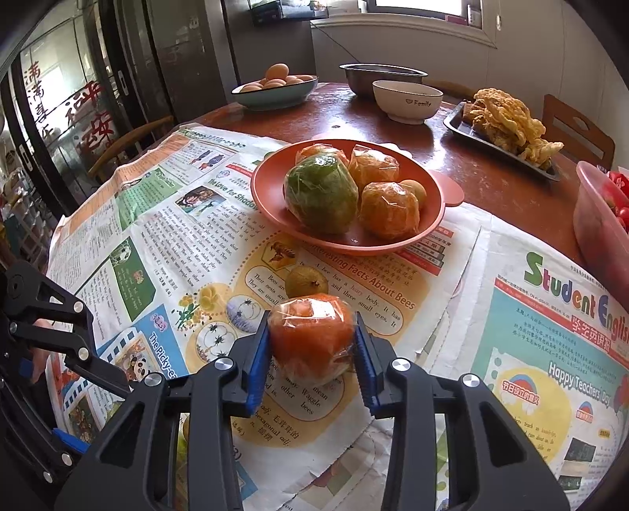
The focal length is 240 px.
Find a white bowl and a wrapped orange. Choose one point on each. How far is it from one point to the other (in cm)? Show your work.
White bowl: at (407, 100), depth ≈ 26.3 cm
Wrapped orange: at (311, 334), depth ≈ 9.2 cm
Offset across the image ≈ 28.5 cm
Depth offset = 26.3 − 9.2 = 17.1 cm
Total distance = √(offset across the image² + depth offset²) = √(28.5² + 17.1²) = 33.2 cm
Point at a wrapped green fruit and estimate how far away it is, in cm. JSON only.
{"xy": [320, 195], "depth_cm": 13.3}
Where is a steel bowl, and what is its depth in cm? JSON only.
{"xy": [381, 77], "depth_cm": 33.3}
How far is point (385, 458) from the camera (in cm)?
8.1
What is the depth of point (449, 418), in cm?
6.2
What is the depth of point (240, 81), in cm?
71.3
